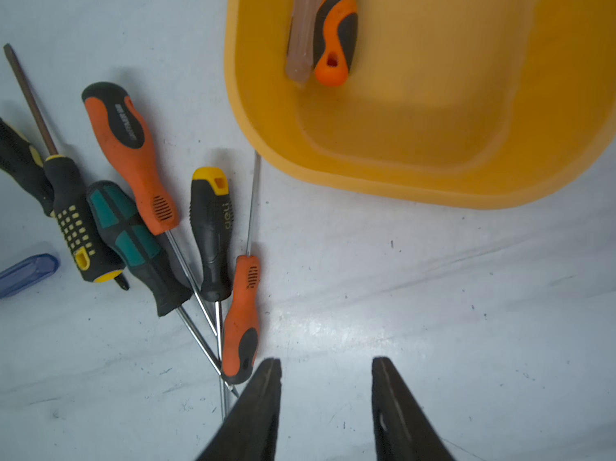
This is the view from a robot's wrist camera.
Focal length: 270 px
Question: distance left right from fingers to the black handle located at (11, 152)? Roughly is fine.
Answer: For the black handle located at (11, 152): 23 centimetres left.

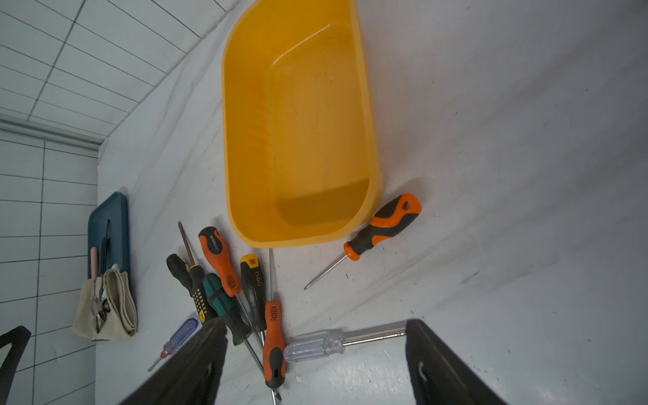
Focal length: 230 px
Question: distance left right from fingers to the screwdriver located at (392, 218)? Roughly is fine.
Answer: For the screwdriver located at (392, 218): 6 centimetres right.

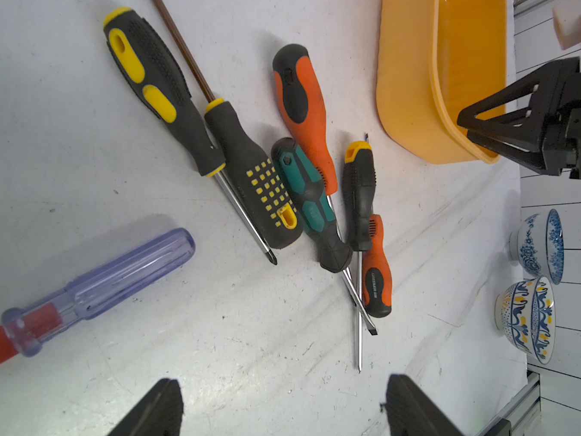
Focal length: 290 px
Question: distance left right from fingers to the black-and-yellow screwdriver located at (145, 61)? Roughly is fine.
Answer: For the black-and-yellow screwdriver located at (145, 61): 6 centimetres left.

